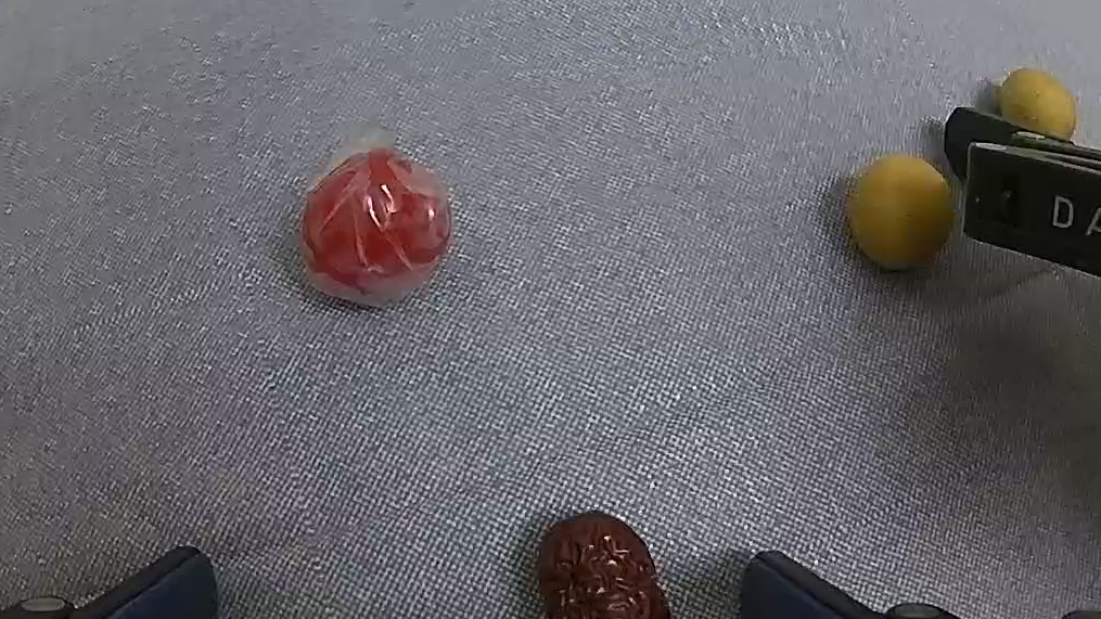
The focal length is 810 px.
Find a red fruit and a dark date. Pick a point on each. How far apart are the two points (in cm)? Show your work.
Red fruit: pixel (378, 222), depth ~ 14.9 cm
Dark date: pixel (606, 609), depth ~ 12.9 cm
Difference in the image plane ~ 7.8 cm
Depth difference = 14.9 - 12.9 = 2.0 cm
Straight-line distance = sqrt(difference in the image plane**2 + depth difference**2) = sqrt(7.8**2 + 2.0**2) = 8.1 cm
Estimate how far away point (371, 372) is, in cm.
16.0
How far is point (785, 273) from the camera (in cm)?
16.8
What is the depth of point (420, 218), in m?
0.152
